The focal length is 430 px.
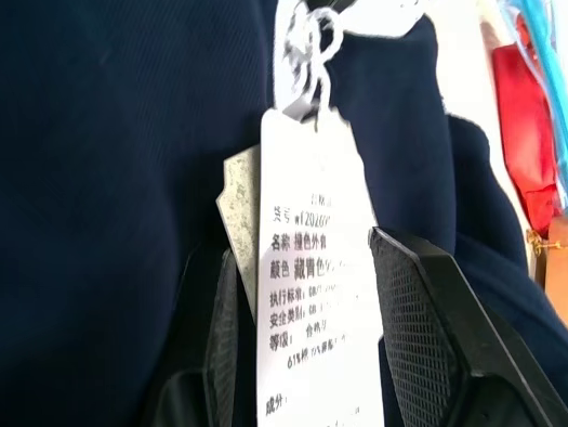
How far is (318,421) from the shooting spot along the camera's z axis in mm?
97

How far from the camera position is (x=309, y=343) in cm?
9.8

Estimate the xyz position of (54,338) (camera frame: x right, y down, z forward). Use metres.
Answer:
(-0.033, 0.018, 0.060)

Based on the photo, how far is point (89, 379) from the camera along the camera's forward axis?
6.0 centimetres

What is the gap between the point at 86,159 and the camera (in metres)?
0.063

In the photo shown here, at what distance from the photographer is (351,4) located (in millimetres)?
138

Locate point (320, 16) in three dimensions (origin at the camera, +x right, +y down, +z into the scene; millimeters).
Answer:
(10, -54, 119)

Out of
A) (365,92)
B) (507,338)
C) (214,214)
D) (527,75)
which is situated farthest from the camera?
(527,75)

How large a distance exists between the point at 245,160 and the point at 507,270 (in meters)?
0.147

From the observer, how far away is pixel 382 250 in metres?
0.098

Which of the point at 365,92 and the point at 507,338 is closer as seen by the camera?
the point at 507,338

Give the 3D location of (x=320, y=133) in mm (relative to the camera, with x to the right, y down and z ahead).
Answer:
(10, -21, 113)

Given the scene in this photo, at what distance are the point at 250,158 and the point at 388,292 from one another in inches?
1.65

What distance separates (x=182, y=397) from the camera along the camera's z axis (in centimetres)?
5.7

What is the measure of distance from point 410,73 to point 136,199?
12.1 cm

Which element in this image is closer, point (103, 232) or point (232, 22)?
point (103, 232)

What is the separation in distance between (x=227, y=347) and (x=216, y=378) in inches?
0.44

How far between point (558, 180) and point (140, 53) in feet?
1.583

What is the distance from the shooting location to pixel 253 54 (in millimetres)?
97

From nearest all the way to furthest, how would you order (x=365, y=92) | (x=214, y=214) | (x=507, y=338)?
1. (x=507, y=338)
2. (x=214, y=214)
3. (x=365, y=92)

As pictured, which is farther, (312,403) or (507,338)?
(312,403)

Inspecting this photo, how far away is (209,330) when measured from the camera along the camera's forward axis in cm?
6.3

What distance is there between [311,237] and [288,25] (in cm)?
5.6
